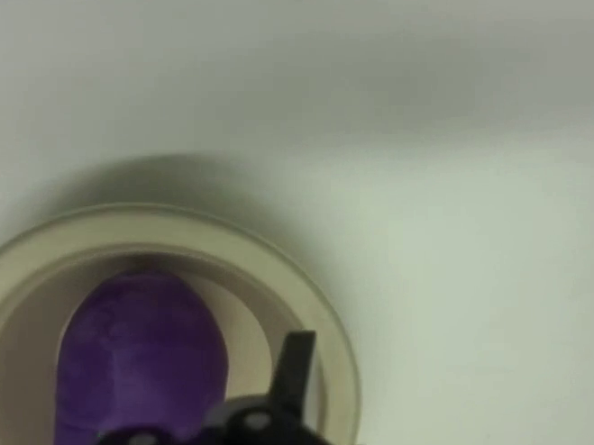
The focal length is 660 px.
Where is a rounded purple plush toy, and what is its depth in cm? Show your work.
Pixel: (138, 361)
Edge pixels: (56, 396), (218, 328)
Apparent span = √((218 − 56)² + (396 − 328)²) = 176 px
Actual span ≈ 6.1 cm
Distance from the camera = focal length × actual span / apparent span = 660 × 6.1 / 176 = 22.9 cm
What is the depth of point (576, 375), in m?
0.312
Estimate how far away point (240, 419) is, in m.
0.115
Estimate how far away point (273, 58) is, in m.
0.251
